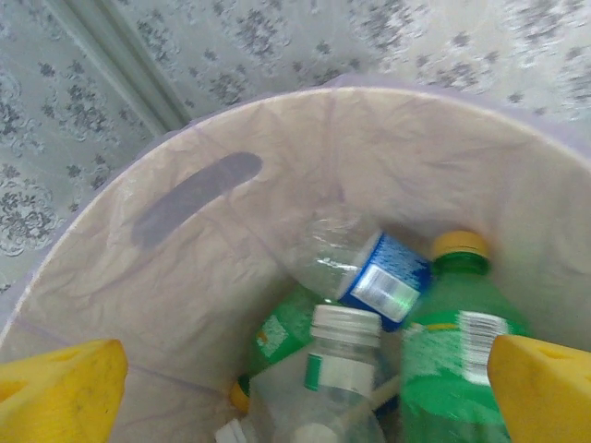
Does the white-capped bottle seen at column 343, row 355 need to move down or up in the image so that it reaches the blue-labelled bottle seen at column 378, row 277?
up
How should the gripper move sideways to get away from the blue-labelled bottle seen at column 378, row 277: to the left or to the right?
left
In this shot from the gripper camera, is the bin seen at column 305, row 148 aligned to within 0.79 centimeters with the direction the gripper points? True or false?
false
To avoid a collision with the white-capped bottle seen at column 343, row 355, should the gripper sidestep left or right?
left
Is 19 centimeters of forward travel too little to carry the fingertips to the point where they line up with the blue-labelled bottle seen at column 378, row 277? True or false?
false
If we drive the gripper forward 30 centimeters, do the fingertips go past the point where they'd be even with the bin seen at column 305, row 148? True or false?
true
